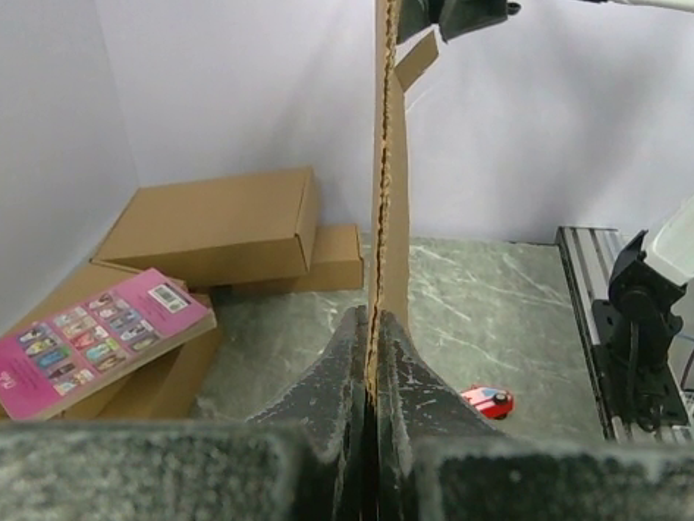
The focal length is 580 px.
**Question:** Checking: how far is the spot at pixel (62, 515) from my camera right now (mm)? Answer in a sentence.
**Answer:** The estimated depth of the spot at pixel (62, 515) from the camera is 39 millimeters.

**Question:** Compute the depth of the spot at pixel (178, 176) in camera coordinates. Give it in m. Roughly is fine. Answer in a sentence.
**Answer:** The distance from the camera to the spot at pixel (178, 176) is 0.98 meters.

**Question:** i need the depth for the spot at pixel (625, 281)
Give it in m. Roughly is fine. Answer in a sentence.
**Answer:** The spot at pixel (625, 281) appears at a camera distance of 0.60 meters.

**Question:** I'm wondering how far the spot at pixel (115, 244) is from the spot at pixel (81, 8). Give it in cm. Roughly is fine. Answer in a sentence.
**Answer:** In the real scene, the spot at pixel (81, 8) and the spot at pixel (115, 244) are separated by 35 centimeters, point to point.

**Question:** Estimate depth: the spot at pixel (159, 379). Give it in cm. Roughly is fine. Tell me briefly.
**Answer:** The spot at pixel (159, 379) sits 59 centimeters from the camera.

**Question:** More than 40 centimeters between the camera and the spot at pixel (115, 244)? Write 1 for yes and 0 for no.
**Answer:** 1

